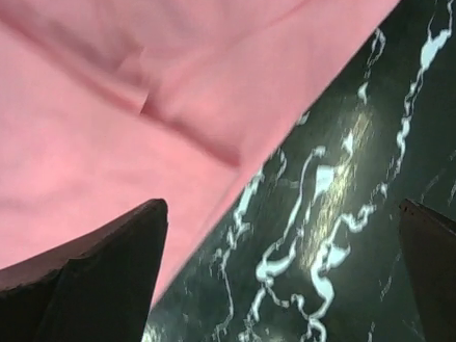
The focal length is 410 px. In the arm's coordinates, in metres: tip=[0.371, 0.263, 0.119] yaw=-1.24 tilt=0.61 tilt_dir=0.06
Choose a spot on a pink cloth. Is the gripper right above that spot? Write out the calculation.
Pink cloth: pixel (140, 48)
Going straight down, the gripper lands at: (251, 143)
Offset right in the picture ≈ -0.055 m
Offset up in the picture ≈ 0.057 m
Picture right, in the arm's axes = (cos(yaw), sin(yaw)) = (cos(-1.24), sin(-1.24)) = (0.325, -0.946)
Picture up, in the arm's axes = (-sin(yaw), cos(yaw)) = (0.946, 0.325)
Move = offset right × picture right + offset up × picture up = -0.055 × (0.325, -0.946) + 0.057 × (0.946, 0.325) = (0.036, 0.071) m
Goal = tip + move = (0.371, 0.263) + (0.036, 0.071) = (0.407, 0.334) m
Distance to move = √(0.036² + 0.071²) = 0.080 m
Lined up (within 0.02 m)? 0.080 ≥ 0.02, so no
